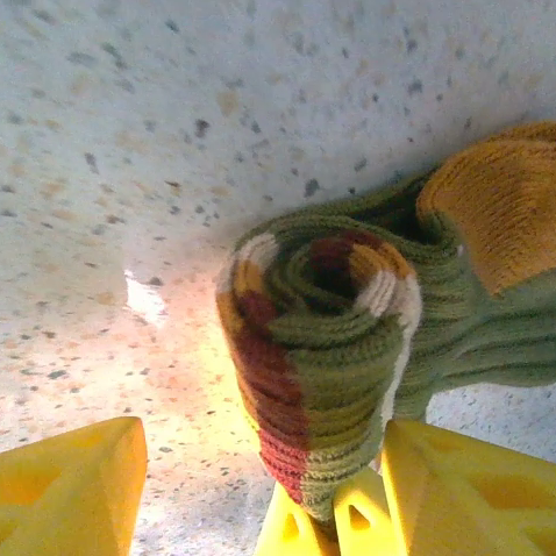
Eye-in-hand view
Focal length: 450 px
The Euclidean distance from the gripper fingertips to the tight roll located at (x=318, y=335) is 2.8 centimeters.
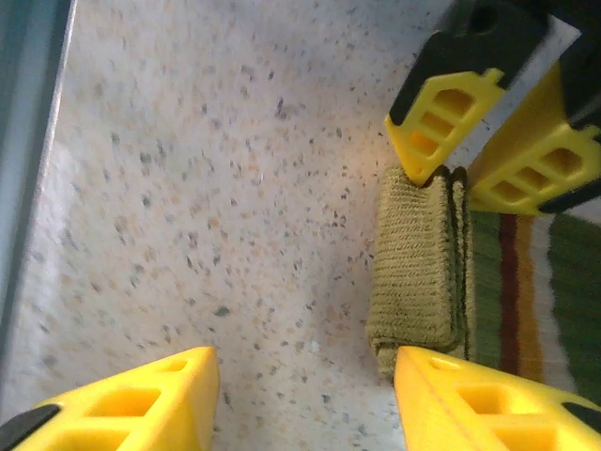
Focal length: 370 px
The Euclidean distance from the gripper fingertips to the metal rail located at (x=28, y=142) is 12.0 centimeters.
